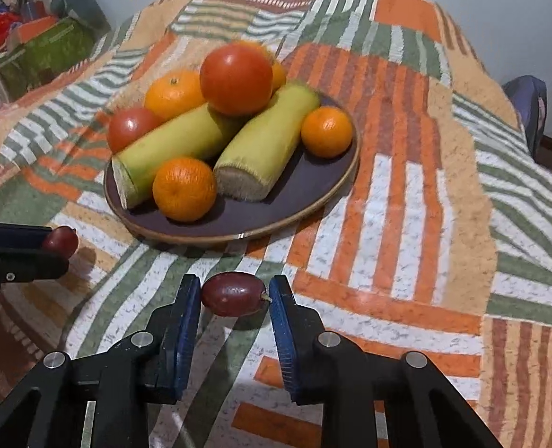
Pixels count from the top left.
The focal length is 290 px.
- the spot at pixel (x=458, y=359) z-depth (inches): 4.7
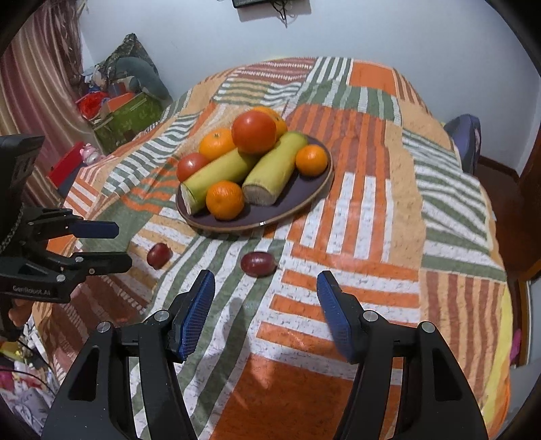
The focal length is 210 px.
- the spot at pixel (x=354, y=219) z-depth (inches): 6.9
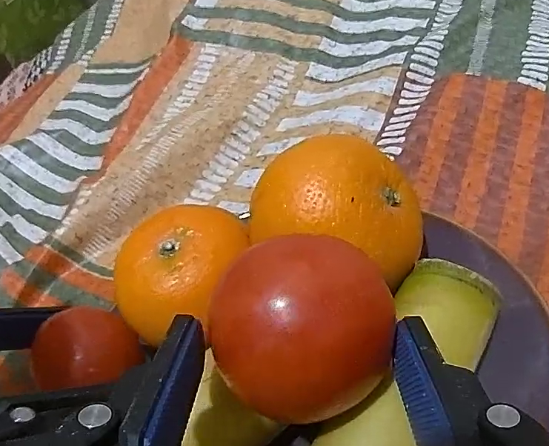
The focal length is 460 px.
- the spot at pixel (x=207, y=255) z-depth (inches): 6.6
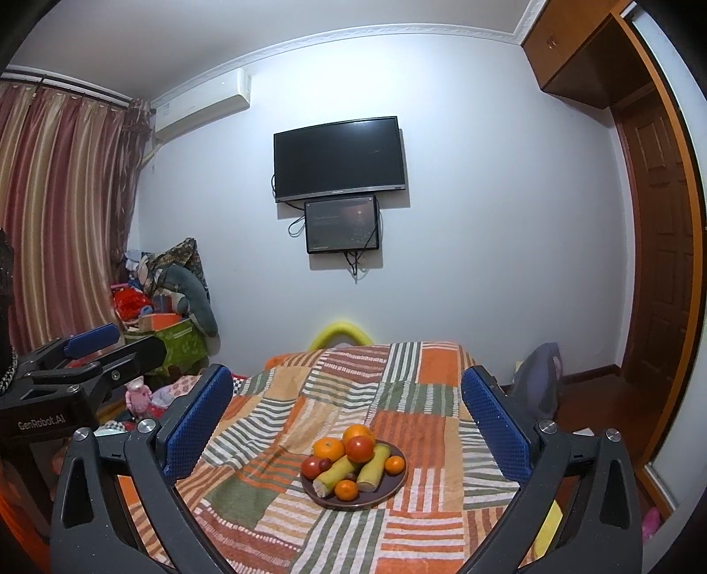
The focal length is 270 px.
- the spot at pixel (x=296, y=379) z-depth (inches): 29.2
